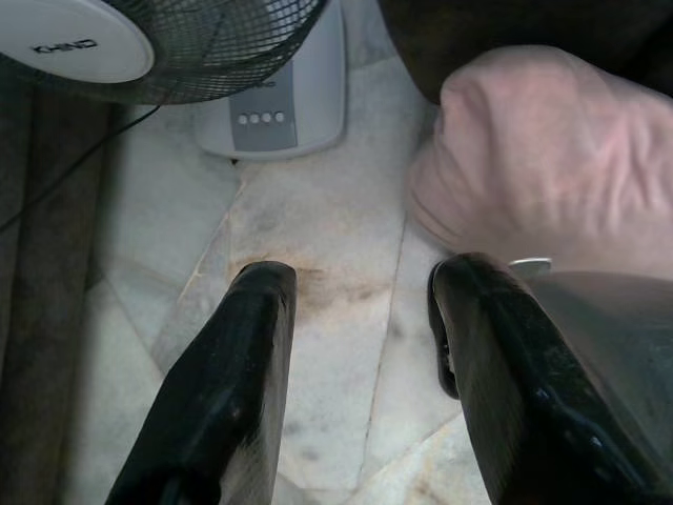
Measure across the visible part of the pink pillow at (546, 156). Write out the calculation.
True span: about 16.0 cm
Edges: (539, 255), (554, 49)
Apparent span = sqrt((554 - 539)^2 + (255 - 49)^2) = 207 px
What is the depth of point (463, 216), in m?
0.391
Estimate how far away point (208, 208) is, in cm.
67.5
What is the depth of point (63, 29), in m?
0.239
